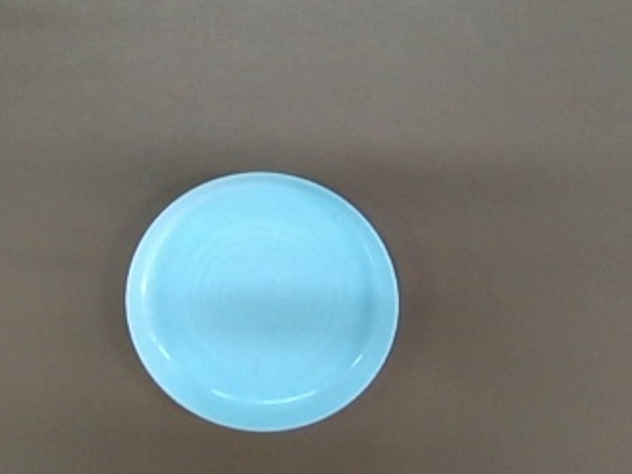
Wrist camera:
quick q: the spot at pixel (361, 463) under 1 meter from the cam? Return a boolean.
True
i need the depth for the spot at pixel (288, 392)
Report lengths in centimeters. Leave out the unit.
53
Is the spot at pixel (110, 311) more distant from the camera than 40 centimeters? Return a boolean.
True
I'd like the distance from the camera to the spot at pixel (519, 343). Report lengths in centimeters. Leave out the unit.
53
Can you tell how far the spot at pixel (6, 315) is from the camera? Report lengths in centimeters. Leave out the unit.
52
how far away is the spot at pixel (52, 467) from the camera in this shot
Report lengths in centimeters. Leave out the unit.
55
